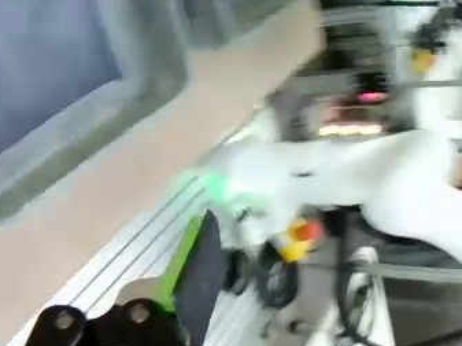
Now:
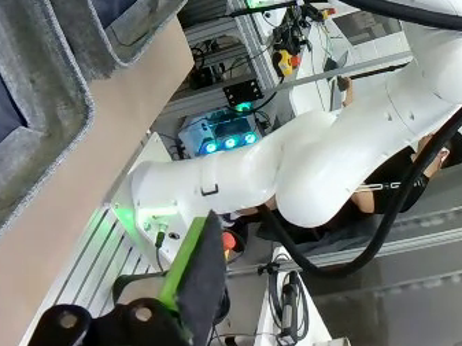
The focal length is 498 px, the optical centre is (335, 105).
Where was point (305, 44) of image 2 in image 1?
[442, 46]
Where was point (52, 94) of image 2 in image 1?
[154, 54]
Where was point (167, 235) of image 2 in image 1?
[253, 212]
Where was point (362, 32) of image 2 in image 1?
out of view
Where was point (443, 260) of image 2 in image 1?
out of view
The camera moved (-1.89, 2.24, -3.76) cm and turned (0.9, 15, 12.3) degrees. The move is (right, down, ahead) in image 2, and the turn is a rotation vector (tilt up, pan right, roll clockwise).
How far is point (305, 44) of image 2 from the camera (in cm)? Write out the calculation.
In image 1: (442, 46)
Lens distortion: small
Corrected for the turn = (442, 46) rotated by (-0.9, -15, -12.3) degrees = (297, 48)
Parallax in x = 297 - 305 = -8 px, too small to triangulate
Depth by eye: about 242.1 cm
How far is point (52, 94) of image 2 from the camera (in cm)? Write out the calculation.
In image 1: (154, 54)
Lens distortion: too large to triangulate
Depth by eye: about 48.9 cm
